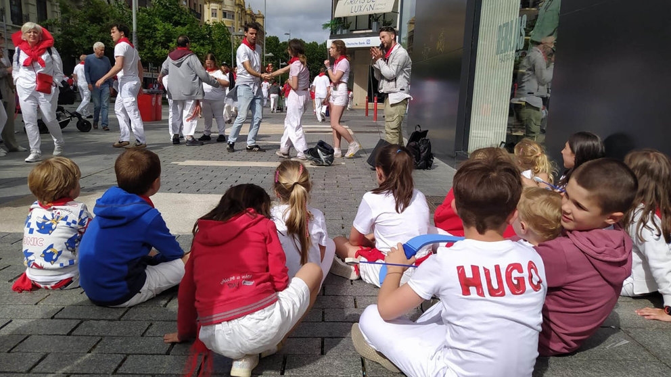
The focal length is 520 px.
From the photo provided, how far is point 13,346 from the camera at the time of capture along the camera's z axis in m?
2.68

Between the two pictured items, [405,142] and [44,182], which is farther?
[405,142]

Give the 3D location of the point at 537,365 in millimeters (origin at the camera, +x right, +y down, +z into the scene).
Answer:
(994, 874, 2576)

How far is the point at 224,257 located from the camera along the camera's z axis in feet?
7.87

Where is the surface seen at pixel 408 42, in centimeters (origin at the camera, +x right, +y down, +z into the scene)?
(193, -387, 1391)

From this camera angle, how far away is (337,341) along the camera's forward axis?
281cm

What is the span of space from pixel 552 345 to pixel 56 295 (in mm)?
2951

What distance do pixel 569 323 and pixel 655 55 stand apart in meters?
2.74

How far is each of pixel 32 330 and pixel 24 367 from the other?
427 millimetres

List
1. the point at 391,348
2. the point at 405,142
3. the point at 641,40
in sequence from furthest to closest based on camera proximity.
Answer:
1. the point at 405,142
2. the point at 641,40
3. the point at 391,348

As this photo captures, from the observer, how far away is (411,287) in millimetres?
2104

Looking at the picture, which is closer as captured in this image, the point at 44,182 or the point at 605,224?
the point at 605,224

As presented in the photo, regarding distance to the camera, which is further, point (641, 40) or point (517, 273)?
point (641, 40)

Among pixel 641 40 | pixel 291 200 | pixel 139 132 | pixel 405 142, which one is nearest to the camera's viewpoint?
pixel 291 200

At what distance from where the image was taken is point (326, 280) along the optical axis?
3707 mm

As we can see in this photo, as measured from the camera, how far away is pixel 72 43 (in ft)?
130

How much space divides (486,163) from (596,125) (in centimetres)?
315

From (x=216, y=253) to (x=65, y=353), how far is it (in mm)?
975

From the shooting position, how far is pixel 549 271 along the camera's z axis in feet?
7.71

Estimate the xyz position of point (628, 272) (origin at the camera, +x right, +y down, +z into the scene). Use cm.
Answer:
(140, 40, 249)

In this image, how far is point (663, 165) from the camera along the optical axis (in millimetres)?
3133

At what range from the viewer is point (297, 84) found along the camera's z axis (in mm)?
8789

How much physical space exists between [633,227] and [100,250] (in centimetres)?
320
